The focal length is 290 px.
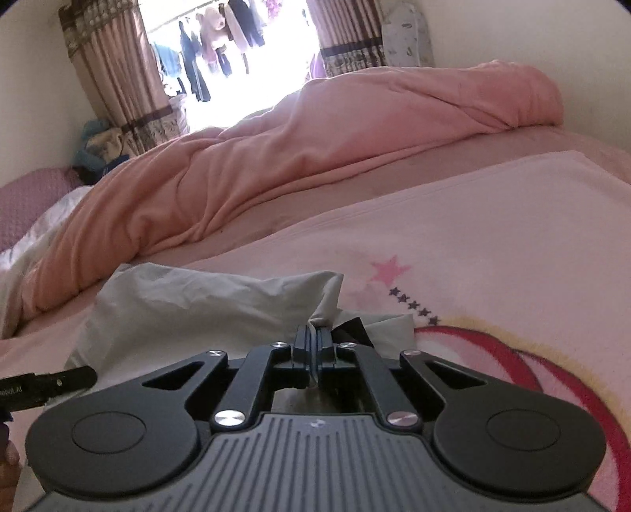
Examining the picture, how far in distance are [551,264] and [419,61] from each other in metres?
2.07

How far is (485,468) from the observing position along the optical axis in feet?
0.12

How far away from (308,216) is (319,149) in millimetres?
162

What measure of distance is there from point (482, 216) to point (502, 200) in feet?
0.14

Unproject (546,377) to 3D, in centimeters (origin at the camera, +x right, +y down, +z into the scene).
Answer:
(12.8, 6.4, 11.8)

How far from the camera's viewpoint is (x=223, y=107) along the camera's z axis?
259.1cm

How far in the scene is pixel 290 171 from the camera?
1.509 feet

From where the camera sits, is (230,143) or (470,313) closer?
(470,313)

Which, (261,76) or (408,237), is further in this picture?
(261,76)

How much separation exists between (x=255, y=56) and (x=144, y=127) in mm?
1410

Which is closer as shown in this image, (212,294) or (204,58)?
(212,294)

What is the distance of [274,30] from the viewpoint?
83.24 inches

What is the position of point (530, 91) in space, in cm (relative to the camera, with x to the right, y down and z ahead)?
(41.9, -33.7, 39.0)

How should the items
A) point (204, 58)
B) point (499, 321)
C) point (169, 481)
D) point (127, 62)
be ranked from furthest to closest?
point (204, 58) → point (127, 62) → point (499, 321) → point (169, 481)

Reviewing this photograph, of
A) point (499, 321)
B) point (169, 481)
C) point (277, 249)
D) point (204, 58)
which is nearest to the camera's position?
point (169, 481)

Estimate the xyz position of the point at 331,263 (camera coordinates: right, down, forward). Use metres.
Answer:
(0.012, 0.001, 0.261)

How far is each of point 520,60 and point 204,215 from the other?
1.48 m

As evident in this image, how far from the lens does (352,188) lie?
399mm

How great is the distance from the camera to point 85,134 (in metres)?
1.69

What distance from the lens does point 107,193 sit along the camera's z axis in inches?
17.55

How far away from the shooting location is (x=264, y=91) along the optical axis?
2.56 metres

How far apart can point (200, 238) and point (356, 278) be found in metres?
0.32

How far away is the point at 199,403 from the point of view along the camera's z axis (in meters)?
0.07
